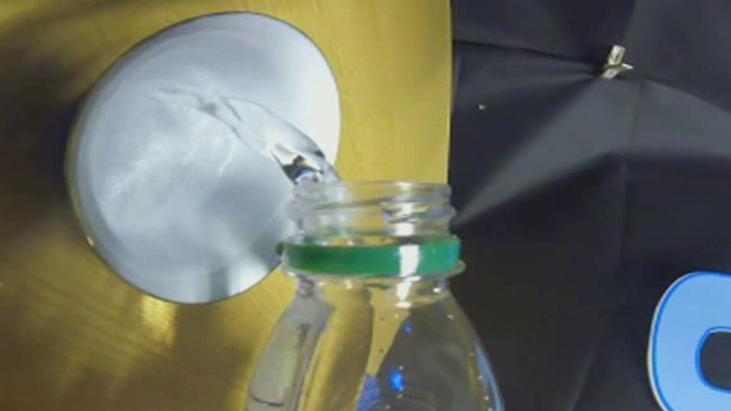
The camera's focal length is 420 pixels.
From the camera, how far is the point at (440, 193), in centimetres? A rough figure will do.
9 cm.
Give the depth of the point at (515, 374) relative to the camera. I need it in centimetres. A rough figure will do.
About 52 cm from the camera.
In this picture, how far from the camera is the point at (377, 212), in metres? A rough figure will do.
Maybe 0.08 m.
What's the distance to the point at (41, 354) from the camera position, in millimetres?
Approximately 93 mm.
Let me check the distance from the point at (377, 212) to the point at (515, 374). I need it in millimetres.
About 553 mm, straight-line.
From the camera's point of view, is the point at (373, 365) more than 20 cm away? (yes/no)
no
